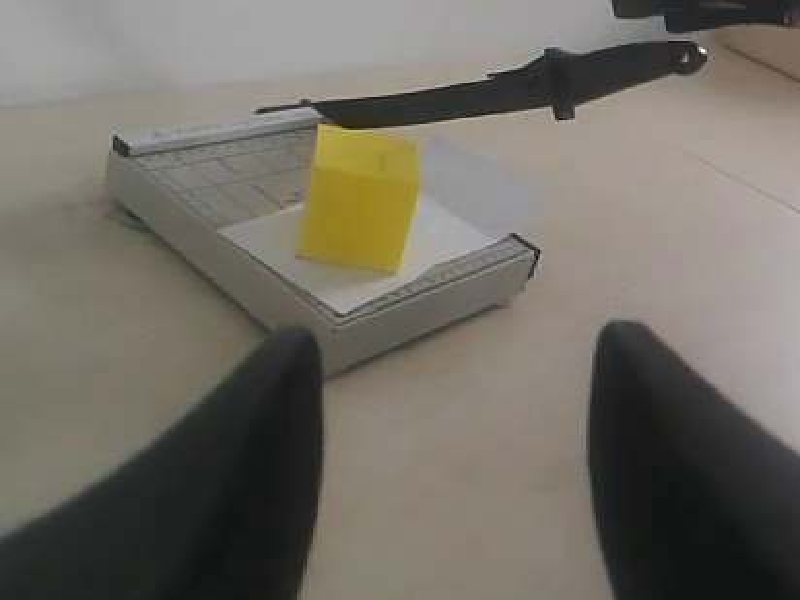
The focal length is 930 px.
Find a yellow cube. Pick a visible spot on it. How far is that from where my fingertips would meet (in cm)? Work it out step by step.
Where the fingertips would meet: pixel (450, 393), depth ~ 12.1 cm
Yellow cube: pixel (364, 173), depth ~ 51.7 cm
Forward = object depth - fingertip depth = 51.7 - 12.1 = 39.6 cm
Right of the fingertips ~ -4.9 cm
Down from the fingertips ~ -2.9 cm
Straight-line distance = sqrt(forward**2 + right**2 + down**2) = sqrt(39.6**2 + (-4.9)**2 + (-2.9)**2) = 40.0 cm
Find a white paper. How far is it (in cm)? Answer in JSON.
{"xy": [441, 237], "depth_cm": 59.9}
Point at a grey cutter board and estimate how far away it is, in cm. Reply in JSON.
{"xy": [197, 179], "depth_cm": 59.0}
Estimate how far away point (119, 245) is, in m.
0.569
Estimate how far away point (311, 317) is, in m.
0.496
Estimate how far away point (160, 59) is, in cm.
76.9
